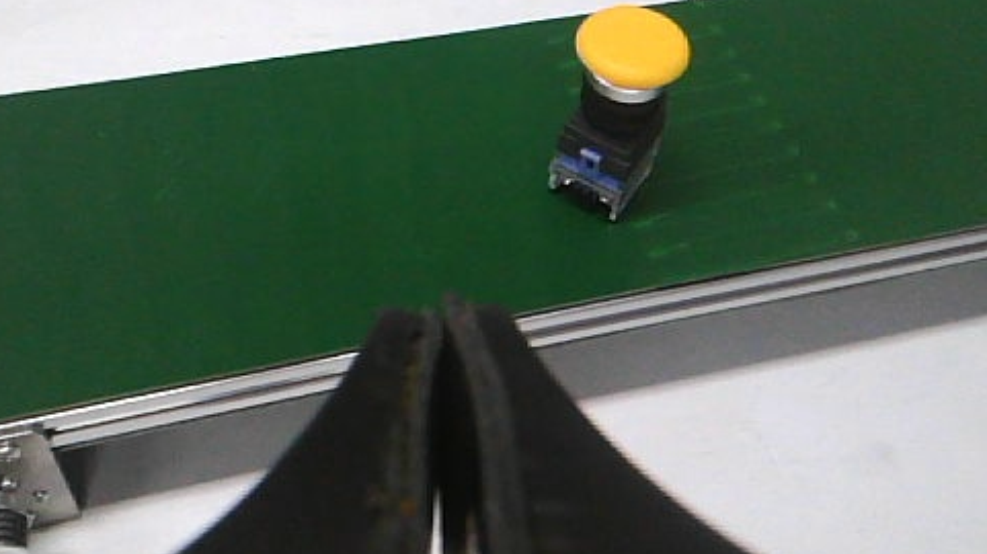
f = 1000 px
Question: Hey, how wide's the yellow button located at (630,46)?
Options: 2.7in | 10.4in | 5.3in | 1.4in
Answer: 1.4in

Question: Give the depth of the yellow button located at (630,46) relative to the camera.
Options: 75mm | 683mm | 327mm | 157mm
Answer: 327mm

